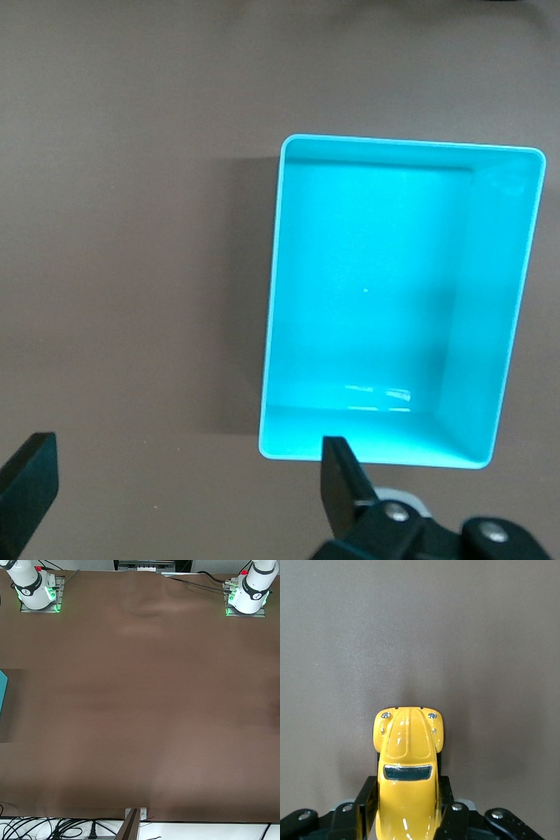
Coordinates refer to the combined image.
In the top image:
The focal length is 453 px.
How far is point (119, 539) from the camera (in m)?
0.59
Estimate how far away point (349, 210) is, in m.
0.51
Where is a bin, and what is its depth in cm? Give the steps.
Location: (501, 292)
Endpoints: (270, 293), (518, 312)
Span in the image = sqrt((518 - 270)^2 + (312 - 293)^2) = 249 px
True span: about 24.9 cm
Depth = focal length * true span / span in the image = 453 * 24.9 / 249 = 45.3 cm
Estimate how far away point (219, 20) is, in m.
0.48
